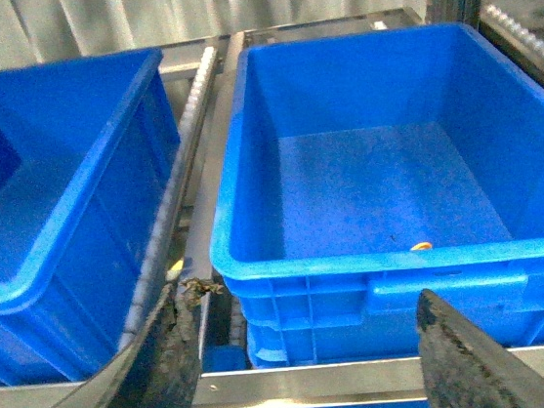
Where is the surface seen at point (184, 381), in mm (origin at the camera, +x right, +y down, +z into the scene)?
(-16, 32, 69)

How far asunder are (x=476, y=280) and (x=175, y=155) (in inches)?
19.67

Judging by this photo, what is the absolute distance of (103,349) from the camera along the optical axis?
367mm

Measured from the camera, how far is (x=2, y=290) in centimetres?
27.2

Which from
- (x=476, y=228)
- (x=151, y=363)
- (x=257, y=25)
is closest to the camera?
(x=151, y=363)

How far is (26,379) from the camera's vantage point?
0.37 meters

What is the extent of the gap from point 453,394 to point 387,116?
65.3 cm

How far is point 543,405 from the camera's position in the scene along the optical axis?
61 millimetres

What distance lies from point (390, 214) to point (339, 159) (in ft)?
0.48

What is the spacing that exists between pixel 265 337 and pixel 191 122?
446 mm

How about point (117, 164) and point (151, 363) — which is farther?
point (117, 164)

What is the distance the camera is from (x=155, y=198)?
0.58 meters

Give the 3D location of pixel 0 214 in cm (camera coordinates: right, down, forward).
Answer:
(-44.4, 1.7, 63.6)

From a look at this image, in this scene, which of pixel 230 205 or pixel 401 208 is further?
pixel 401 208

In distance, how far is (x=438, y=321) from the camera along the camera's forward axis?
0.279ft

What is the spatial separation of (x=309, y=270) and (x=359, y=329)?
9.5 cm

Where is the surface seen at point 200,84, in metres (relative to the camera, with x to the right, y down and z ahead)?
(-0.139, -0.232, 0.761)

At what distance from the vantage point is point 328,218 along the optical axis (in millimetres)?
535

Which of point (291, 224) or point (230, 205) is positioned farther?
point (291, 224)

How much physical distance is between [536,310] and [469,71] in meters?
0.38

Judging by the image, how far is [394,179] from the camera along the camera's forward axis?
0.58 metres

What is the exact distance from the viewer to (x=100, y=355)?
0.36 m

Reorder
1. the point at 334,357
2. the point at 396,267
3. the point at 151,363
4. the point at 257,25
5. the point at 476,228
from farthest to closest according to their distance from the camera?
the point at 257,25
the point at 476,228
the point at 334,357
the point at 396,267
the point at 151,363
